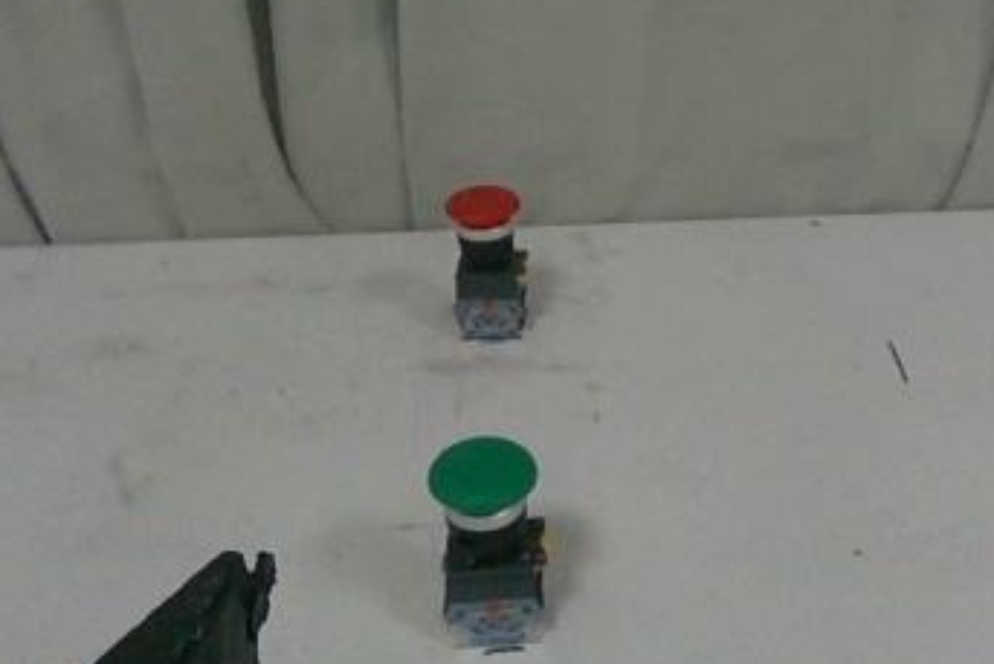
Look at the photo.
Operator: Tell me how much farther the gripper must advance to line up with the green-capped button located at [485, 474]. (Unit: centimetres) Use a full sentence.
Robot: Measured along the approach axis, the fingertips are short of the green-capped button located at [485, 474] by 23.8 centimetres.
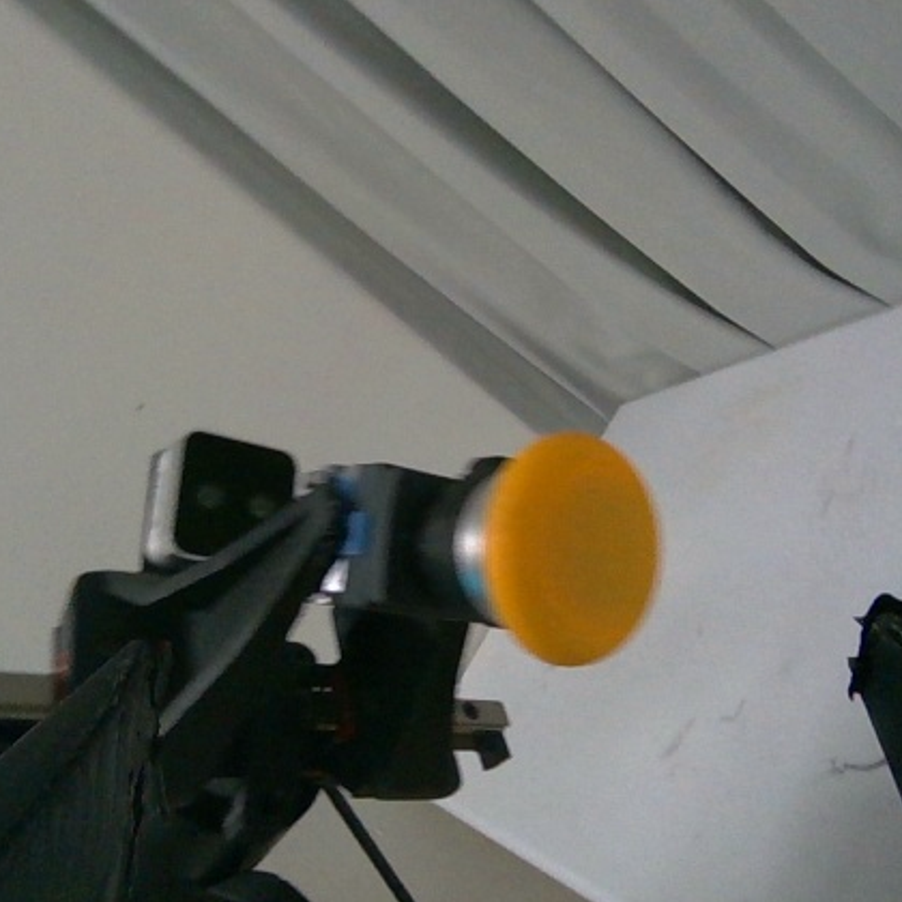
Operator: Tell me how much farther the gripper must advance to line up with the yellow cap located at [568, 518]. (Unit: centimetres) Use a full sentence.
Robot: Measured along the approach axis, the fingertips are short of the yellow cap located at [568, 518] by 3.3 centimetres.
